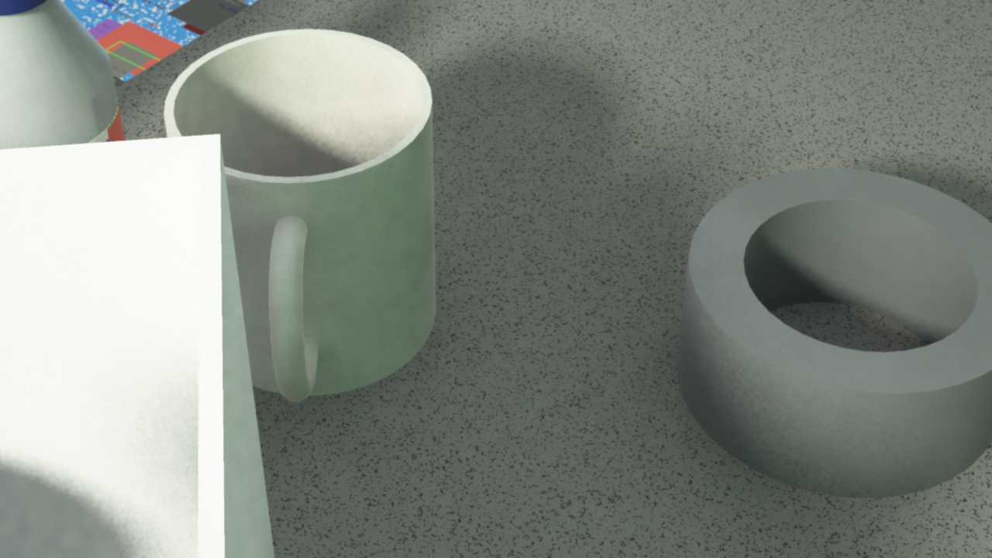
**Ranking the point at 901,325 and the mug at 325,218 by distance from the camera, which comes out farther?**
point at 901,325

**Could you estimate how far the point at 104,551 is from the camera in mm? A rough figure will do.**
442

**Depth estimate for the point at 222,549, please. I need it in mm. A rough figure will do.**
270

**Guess how far the point at 249,168 is from the lens. I need it in mm. A rough figure will do.**
567

**What's the camera depth reading for the point at 269,67 in mm? A rough figure will do.**
545

**How much distance lies between the point at 222,549 and the mug at 325,218, point to point in mm? A rough figure will do.**
228

